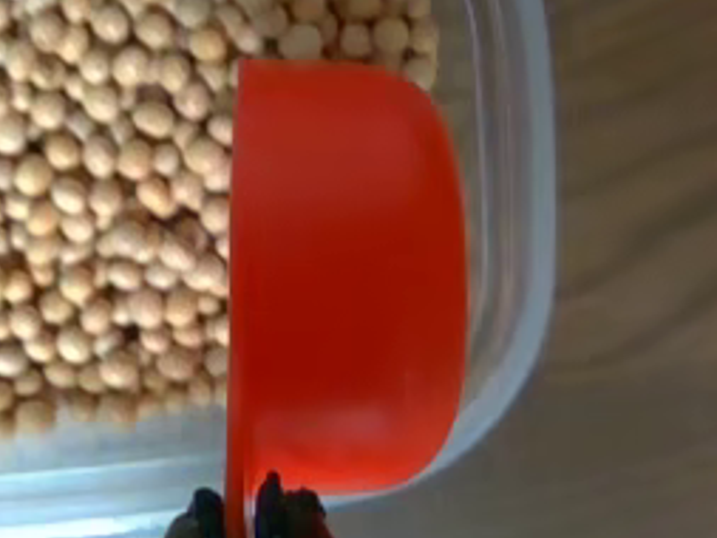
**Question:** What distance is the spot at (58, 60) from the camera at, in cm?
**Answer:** 15.9 centimeters

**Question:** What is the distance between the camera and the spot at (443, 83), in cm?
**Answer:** 16.8 centimeters

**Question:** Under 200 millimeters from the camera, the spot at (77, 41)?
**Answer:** yes

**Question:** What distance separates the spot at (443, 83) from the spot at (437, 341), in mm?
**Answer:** 78 millimeters

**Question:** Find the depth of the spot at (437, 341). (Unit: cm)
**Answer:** 10.2 centimeters

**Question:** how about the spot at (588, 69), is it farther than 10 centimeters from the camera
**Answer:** yes

